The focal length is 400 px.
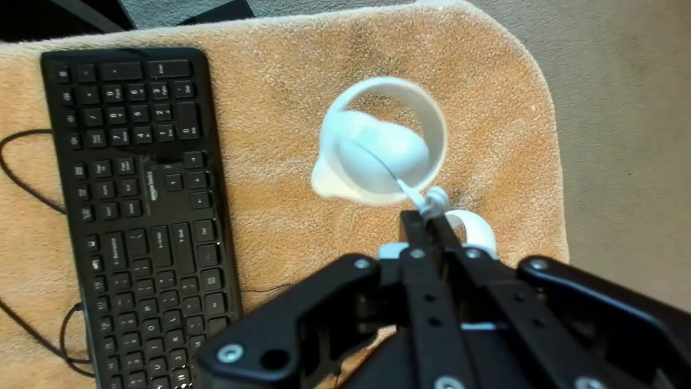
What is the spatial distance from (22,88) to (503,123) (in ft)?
1.529

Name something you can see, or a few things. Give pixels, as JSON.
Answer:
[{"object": "white pitcher", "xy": [385, 154]}]

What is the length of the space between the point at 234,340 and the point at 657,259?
1.724 m

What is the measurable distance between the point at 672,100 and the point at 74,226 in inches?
65.40

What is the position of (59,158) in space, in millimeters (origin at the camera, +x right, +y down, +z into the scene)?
(-253, -33, 346)

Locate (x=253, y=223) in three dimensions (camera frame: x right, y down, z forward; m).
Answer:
(-0.097, 0.028, 0.401)

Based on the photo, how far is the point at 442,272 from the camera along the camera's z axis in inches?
5.32

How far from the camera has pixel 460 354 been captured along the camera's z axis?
0.249ft

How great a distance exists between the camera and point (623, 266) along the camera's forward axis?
1.382 metres

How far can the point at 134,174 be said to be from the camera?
0.357 m

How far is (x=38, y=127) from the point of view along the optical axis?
36.1cm

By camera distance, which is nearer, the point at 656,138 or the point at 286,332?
the point at 286,332

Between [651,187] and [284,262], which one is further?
[651,187]

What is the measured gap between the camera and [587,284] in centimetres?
11.0

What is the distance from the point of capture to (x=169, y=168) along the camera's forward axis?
36.4 centimetres

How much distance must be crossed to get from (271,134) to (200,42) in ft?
0.349

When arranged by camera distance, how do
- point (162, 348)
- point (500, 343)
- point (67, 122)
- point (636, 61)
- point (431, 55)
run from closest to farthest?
1. point (500, 343)
2. point (67, 122)
3. point (162, 348)
4. point (431, 55)
5. point (636, 61)

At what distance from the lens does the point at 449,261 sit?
0.133 m
